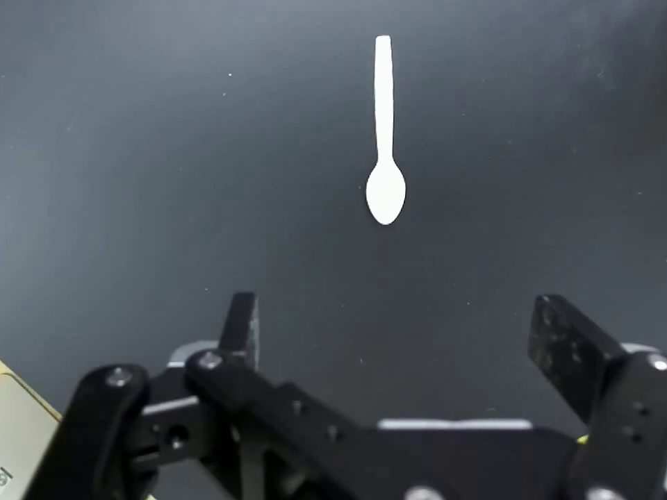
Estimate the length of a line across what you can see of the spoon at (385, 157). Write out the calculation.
Physical span: about 14.8 cm
Endpoints: (385, 35), (385, 224)
Span in pixels = 224 - 35 = 189 px
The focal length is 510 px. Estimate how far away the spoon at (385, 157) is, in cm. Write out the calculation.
Distance from the camera = focal length * physical span / span in pixels = 510 * 14.8 / 189 = 39.9 cm
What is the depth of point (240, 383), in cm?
10.7
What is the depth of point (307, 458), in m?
0.081
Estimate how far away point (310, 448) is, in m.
0.082
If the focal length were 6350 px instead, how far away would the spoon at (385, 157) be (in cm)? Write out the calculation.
Distance from the camera = focal length * physical span / span in pixels = 6350 * 14.8 / 189 = 497.2 cm
